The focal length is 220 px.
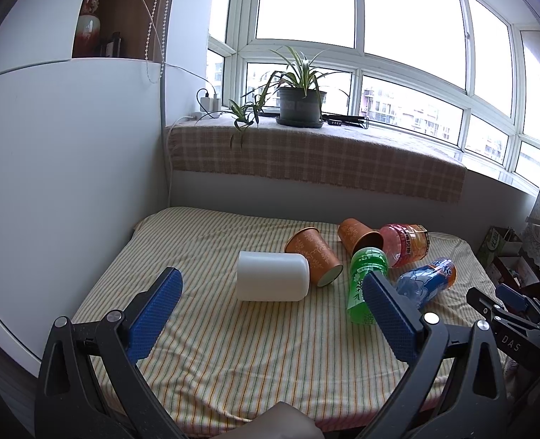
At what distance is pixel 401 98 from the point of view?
102.0 cm

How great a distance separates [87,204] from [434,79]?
5.735ft

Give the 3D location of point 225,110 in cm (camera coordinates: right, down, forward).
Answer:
(-23.9, -58.0, 104.3)

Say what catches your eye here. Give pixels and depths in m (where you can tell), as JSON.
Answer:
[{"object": "worktop", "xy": [234, 357], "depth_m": 0.229}, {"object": "green bottle", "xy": [357, 292]}, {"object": "white cup", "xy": [273, 276], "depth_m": 0.278}, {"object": "orange cup", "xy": [314, 255], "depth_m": 0.328}]

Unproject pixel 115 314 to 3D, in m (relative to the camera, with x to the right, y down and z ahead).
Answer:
(-0.060, 0.038, 0.064)

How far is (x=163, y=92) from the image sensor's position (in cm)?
48.5

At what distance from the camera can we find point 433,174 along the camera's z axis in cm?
49.8

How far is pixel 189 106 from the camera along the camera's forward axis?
0.635 metres

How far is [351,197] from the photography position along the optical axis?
1.870 feet

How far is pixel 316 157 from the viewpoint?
0.534 meters

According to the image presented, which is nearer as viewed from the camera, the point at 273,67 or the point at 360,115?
the point at 273,67

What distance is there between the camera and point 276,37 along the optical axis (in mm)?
934

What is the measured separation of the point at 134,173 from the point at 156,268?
10.82 inches

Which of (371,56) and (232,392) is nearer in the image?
(232,392)

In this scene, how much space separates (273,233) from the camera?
461 millimetres

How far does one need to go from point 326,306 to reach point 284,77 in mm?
573

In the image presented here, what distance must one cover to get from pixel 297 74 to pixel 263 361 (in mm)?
670
